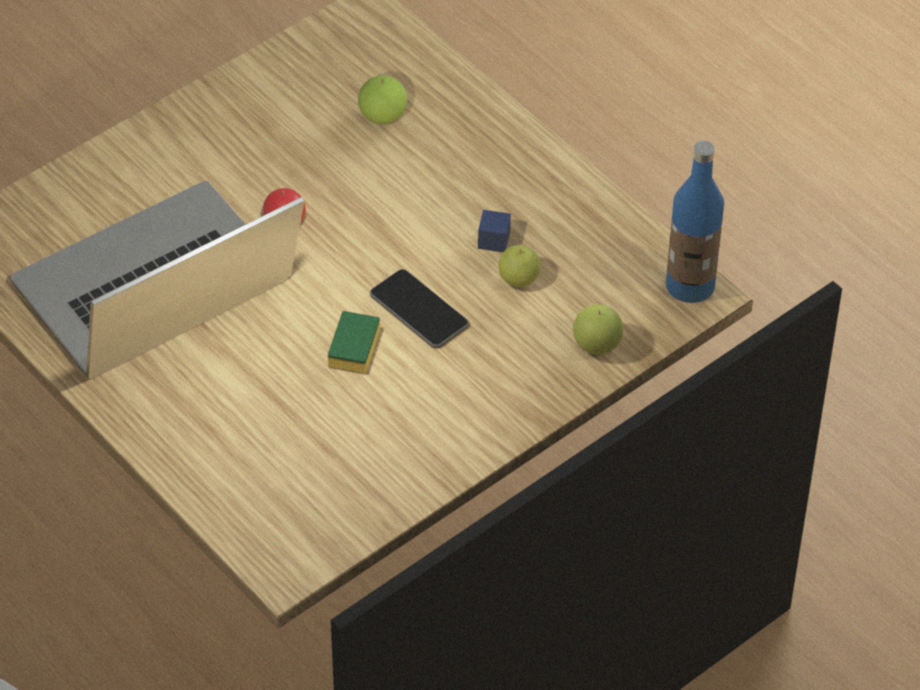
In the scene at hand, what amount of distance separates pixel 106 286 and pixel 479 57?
4.830 ft

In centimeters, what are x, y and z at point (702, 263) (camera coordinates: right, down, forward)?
(36.3, -12.2, 446.6)

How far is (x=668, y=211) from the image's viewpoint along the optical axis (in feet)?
18.18

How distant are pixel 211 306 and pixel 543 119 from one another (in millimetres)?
1385

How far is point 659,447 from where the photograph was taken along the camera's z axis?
426.2 cm

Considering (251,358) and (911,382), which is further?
(911,382)

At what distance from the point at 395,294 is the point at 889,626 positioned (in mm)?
1063

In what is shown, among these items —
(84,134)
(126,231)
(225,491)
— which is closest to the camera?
(225,491)

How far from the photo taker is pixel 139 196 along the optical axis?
15.306 ft

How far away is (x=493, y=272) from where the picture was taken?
179.92 inches

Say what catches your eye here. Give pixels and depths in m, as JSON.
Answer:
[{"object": "sponge", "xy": [353, 342], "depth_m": 4.440}, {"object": "bottle", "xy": [695, 231], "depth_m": 4.409}]

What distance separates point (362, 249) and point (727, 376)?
657 millimetres

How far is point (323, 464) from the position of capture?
4329 mm

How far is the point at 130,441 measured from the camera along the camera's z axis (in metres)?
4.35

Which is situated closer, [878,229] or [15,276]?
[15,276]

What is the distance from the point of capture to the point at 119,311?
4295 mm

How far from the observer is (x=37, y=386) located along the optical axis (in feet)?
17.26

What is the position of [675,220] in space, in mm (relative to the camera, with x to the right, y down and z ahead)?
(320, -185, 4420)
